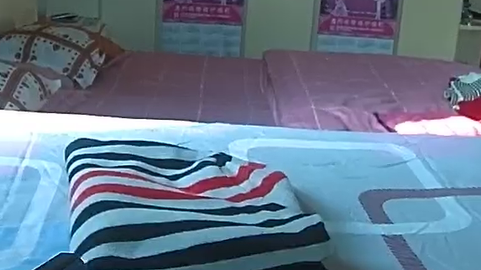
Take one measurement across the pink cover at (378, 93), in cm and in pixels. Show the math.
Actual span ≈ 60.5 cm
Endpoints: (268, 88), (443, 96)
Apparent span = sqrt((443 - 268)^2 + (96 - 88)^2) = 175 px
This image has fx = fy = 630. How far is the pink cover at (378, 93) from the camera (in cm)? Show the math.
Depth = focal length * actual span / apparent span = 630 * 60.5 / 175 = 217.8 cm
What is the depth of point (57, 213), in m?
0.609
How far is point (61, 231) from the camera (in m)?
0.576
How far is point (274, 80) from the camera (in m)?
2.154
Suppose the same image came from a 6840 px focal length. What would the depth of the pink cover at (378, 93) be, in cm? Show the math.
Depth = focal length * actual span / apparent span = 6840 * 60.5 / 175 = 2364.7 cm
